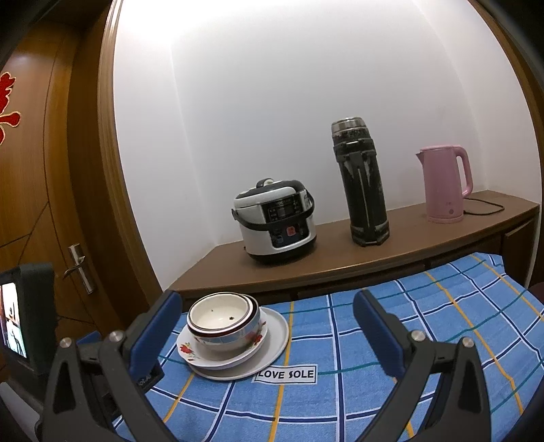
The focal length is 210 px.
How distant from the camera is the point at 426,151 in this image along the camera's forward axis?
44.9 cm

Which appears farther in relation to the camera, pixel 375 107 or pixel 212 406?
pixel 375 107

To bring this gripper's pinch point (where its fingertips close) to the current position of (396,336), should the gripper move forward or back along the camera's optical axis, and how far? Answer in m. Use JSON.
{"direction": "back", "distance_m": 0.065}

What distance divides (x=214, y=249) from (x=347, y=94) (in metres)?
0.872

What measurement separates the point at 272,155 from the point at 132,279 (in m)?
0.659

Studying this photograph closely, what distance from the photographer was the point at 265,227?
1.683 ft

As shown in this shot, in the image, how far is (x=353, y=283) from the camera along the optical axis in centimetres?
44.4

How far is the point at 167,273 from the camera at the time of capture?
1.919 ft

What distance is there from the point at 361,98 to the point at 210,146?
67.3 centimetres

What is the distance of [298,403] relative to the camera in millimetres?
202

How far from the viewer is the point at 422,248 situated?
1.281 ft

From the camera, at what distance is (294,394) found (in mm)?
218

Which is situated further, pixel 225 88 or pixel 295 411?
pixel 225 88

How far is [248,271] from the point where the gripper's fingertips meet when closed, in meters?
0.446

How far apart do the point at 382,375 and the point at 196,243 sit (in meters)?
0.736

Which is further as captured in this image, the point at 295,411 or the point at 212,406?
the point at 212,406

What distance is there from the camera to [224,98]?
0.752m

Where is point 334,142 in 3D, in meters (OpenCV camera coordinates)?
(0.183, -0.240, 0.494)

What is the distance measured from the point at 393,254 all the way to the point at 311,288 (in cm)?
21.0

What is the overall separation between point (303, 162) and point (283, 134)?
5.36 inches

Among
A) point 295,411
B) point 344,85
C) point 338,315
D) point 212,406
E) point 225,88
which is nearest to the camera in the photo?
point 295,411

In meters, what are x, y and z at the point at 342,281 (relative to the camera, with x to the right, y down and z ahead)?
(0.178, 0.112, 0.451)

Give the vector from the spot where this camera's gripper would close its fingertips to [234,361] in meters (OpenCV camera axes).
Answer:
(-0.047, 0.153, 0.134)

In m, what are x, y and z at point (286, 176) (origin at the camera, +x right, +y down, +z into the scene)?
(0.084, -0.223, 0.801)

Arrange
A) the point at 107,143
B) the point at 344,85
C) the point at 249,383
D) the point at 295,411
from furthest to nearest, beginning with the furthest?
the point at 344,85 > the point at 107,143 > the point at 249,383 > the point at 295,411

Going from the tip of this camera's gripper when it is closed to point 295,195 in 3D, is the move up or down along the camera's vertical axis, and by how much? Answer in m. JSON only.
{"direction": "up", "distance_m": 0.132}

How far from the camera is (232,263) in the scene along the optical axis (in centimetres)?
65.4
